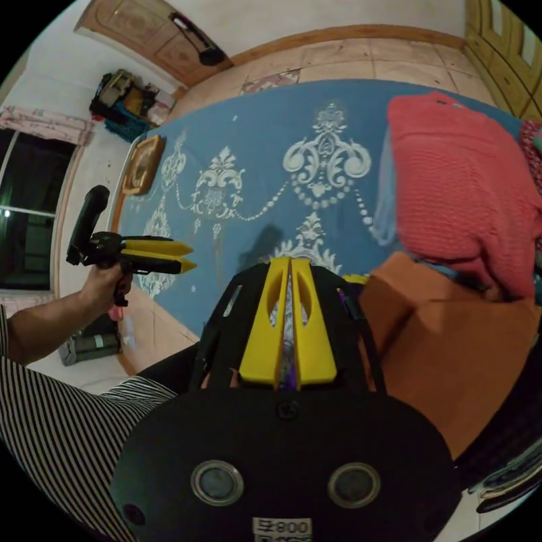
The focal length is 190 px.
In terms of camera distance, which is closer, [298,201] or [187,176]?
[298,201]

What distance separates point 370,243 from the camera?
0.63m

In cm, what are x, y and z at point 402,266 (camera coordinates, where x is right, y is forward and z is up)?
(25.8, 31.8, 0.8)

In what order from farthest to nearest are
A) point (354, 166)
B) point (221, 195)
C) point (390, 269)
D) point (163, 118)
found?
point (163, 118)
point (221, 195)
point (354, 166)
point (390, 269)

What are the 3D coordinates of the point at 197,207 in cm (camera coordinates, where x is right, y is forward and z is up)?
(-46.1, 109.7, 39.0)

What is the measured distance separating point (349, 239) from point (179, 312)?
3.599 ft

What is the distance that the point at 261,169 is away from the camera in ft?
2.86

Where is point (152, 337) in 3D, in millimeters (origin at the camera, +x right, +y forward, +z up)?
(-2219, 3050, -1222)

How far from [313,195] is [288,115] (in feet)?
1.68

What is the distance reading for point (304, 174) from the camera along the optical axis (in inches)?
29.93

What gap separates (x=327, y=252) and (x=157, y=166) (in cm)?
171.5

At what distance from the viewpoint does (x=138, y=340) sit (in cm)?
343.2

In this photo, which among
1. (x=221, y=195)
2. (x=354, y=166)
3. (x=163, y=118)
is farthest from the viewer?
(x=163, y=118)

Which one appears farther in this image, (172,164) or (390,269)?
(172,164)

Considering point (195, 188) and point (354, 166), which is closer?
point (354, 166)

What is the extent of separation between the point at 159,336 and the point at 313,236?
3.29 meters

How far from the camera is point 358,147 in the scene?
2.085ft

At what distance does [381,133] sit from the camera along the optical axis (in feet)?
1.90

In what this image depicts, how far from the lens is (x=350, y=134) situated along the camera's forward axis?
25.53 inches

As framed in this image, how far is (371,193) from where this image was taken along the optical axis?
62.0cm

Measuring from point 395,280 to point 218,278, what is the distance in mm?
856

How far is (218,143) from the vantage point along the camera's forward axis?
1.04 metres

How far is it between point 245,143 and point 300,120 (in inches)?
13.14
